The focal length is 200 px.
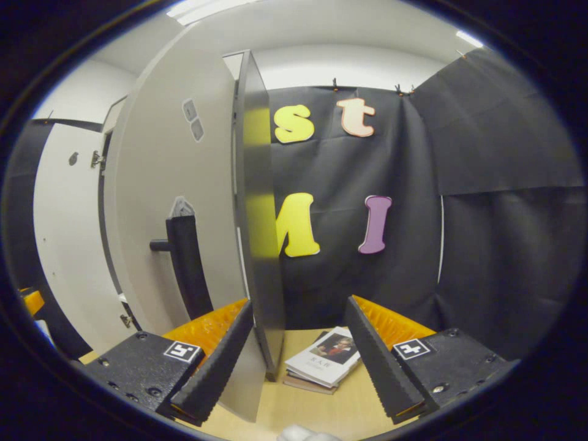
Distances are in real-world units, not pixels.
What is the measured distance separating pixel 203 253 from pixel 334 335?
555mm

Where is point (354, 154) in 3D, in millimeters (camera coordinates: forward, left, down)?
(829, -281, -346)

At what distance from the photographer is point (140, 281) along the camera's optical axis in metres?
0.109

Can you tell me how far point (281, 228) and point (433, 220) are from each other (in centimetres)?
74.3

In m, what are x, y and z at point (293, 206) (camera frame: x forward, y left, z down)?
(0.875, 0.001, -0.073)

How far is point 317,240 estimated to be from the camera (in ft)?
2.861

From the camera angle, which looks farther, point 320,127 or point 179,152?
point 320,127

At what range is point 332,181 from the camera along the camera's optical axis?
0.851 m

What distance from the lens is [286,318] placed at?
0.901 meters

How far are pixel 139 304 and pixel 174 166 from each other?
0.495ft

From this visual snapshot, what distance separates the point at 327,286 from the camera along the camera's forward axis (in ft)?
2.888

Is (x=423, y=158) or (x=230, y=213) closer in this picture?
(x=230, y=213)

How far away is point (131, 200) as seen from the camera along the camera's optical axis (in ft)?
0.362

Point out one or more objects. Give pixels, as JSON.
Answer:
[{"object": "black handle", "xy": [185, 264]}]

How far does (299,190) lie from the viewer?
876 millimetres

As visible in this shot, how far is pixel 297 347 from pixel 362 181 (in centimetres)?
83.1

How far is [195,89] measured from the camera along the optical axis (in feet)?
0.591

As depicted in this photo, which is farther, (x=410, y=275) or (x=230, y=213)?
(x=410, y=275)
